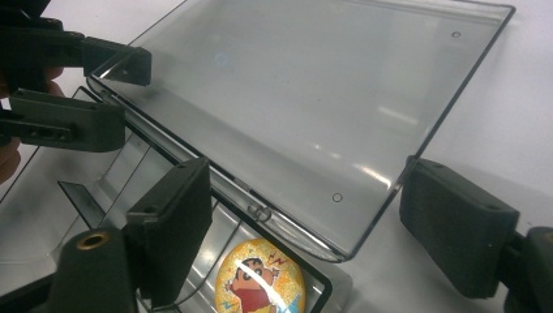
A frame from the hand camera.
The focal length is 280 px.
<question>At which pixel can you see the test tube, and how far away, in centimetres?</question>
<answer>Test tube not found</answer>
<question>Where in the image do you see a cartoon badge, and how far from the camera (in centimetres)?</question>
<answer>(258, 282), 11.8 cm</answer>
